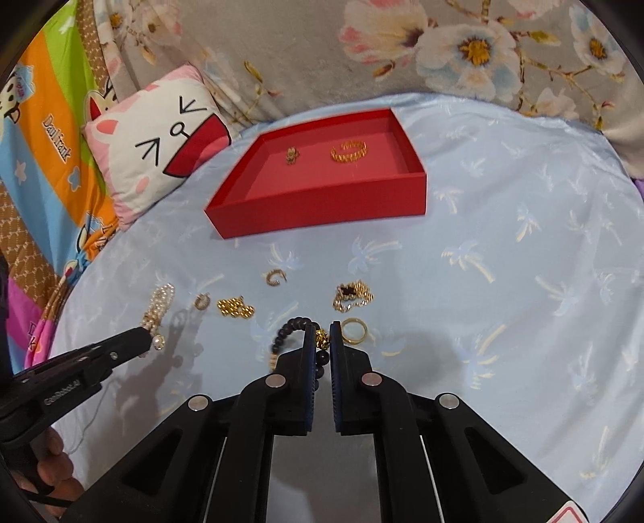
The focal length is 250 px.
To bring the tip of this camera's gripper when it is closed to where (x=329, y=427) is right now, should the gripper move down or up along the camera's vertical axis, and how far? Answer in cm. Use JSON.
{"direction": "down", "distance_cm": 6.3}

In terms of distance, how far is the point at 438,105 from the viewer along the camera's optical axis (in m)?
0.352

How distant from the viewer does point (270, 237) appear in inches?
10.69

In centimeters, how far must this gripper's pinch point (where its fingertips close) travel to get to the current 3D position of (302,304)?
7.8

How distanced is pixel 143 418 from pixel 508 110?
0.744 meters

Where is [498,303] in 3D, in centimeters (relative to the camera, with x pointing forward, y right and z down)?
(15.8, 13.6, 2.6)

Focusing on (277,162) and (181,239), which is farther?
(277,162)

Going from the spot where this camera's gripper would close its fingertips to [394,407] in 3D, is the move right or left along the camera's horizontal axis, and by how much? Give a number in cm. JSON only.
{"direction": "right", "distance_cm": 2.0}

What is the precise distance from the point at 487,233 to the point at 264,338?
0.227m

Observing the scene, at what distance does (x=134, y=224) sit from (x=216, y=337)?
1.475 feet

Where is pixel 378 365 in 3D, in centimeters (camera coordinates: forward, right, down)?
(15.7, 3.7, 6.4)

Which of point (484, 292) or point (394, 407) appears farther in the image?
point (484, 292)

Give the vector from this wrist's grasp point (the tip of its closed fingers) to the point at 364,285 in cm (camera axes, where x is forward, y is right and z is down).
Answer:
(7.3, 3.3, -2.5)

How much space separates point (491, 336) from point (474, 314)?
0.072 feet

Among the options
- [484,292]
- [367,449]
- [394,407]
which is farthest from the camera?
[484,292]

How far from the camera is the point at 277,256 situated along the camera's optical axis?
0.249 meters

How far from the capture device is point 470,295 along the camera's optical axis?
0.170m

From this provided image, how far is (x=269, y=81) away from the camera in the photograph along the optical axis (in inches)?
17.46

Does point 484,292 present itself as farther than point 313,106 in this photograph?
No

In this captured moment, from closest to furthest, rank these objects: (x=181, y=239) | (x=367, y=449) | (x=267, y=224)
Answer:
(x=367, y=449)
(x=267, y=224)
(x=181, y=239)

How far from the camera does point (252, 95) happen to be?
48.8 centimetres

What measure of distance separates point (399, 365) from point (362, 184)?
15.7 cm

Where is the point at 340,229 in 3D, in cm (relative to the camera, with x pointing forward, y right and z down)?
(25.3, 1.8, -4.3)

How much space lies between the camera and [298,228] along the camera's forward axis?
0.270 metres

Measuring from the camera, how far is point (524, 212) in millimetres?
202

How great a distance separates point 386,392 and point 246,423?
0.043m

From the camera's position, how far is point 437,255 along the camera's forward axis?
0.668 feet
